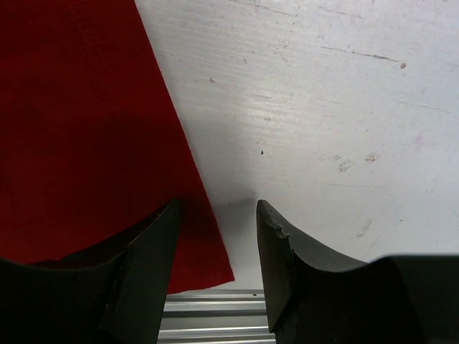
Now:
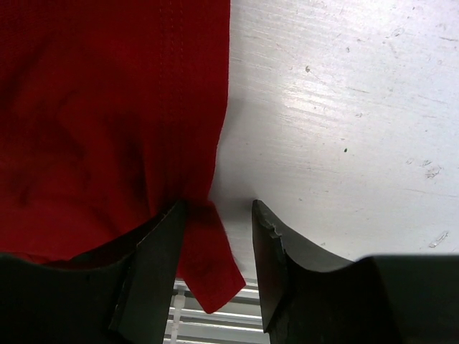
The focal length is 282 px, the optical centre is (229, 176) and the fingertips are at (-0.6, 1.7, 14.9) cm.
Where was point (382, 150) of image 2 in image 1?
[295, 149]
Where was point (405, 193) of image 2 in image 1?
[325, 187]
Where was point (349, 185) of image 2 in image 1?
[273, 185]
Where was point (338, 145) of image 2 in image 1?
[254, 149]
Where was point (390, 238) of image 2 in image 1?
[321, 232]
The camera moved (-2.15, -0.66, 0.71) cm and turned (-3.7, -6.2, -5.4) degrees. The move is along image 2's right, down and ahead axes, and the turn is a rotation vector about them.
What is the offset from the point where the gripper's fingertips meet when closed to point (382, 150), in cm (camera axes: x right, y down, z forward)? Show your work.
Same point in image 1: (295, 149)
Lens distortion: small
Without the rotation = (295, 149) rotated by (3.7, 6.2, 5.4) degrees = (332, 137)
Disparity in x = 332 − 382 = -50 px
Pixels from centre = 332 − 229 = 103 px
Depth = (focal length × move right − pixels from centre × move ahead) ÷ disparity = (282 × (-2.15) − 103 × 0.71) ÷ (-50) = (-606.3 − 73.13) ÷ (-50) = -679.43 ÷ (-50) = 13.6 cm
Right of the camera = (x − centre x) × depth ÷ focal length = (382 − 229) × 13.6 ÷ 282 = 7.4 cm
Down from the camera = (y − centre y) × depth ÷ focal length = (150 − 176) × 13.6 ÷ 282 = -1.3 cm
From the fingertips = (right, down, depth) − fingertips = (7.4, -1.3, 13.6) − (-0.6, 1.7, 14.9) = (8.0, -3.0, -1.3) cm
Between the fingers? no
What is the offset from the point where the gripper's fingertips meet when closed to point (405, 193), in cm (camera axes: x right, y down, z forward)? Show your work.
Same point in image 1: (325, 187)
Lens distortion: small
Without the rotation = (325, 187) rotated by (3.7, 6.2, 5.4) degrees = (360, 180)
Disparity in x = 360 − 405 = -45 px
Pixels from centre = 360 − 229 = 131 px
Depth = (focal length × move right − pixels from centre × move ahead) ÷ disparity = (282 × (-2.15) − 131 × 0.71) ÷ (-45) = (-606.3 − 93.01) ÷ (-45) = -699.31 ÷ (-45) = 15.5 cm
Right of the camera = (x − centre x) × depth ÷ focal length = (405 − 229) × 15.5 ÷ 282 = 9.7 cm
Down from the camera = (y − centre y) × depth ÷ focal length = (193 − 176) × 15.5 ÷ 282 = 0.9 cm
From the fingertips = (right, down, depth) − fingertips = (9.7, 0.9, 15.5) − (-0.6, 1.7, 14.9) = (10.3, -0.8, 0.6) cm
Between the fingers? no
